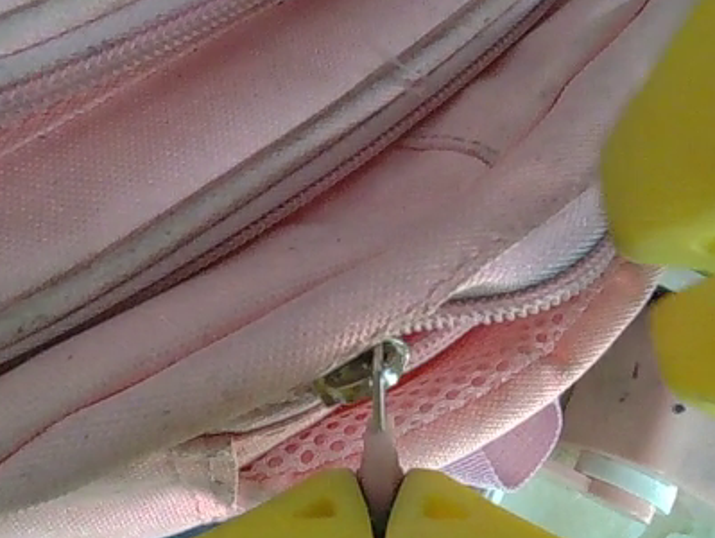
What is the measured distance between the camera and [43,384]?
0.087m

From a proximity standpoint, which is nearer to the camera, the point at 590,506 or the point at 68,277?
the point at 68,277

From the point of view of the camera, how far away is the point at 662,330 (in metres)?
0.107

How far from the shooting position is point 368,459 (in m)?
0.088

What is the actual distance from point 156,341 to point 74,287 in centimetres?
1.3

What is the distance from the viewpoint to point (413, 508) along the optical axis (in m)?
0.081

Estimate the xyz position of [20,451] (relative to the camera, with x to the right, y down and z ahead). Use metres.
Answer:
(-0.041, 0.022, 0.086)

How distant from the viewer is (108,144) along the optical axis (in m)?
0.090

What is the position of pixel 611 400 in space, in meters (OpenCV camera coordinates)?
(0.092, 0.047, 0.252)

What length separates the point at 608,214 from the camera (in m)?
0.070

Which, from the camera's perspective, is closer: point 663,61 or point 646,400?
point 663,61

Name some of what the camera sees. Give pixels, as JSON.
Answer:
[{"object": "metal slider", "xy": [353, 373]}]

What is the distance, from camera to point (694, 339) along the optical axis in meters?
0.103

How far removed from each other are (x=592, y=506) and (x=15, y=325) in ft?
0.833

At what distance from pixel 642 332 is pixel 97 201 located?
8.68 inches

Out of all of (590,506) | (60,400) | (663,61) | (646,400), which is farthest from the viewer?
(590,506)

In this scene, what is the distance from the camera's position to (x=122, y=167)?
0.090 meters

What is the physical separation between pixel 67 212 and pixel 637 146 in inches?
2.64
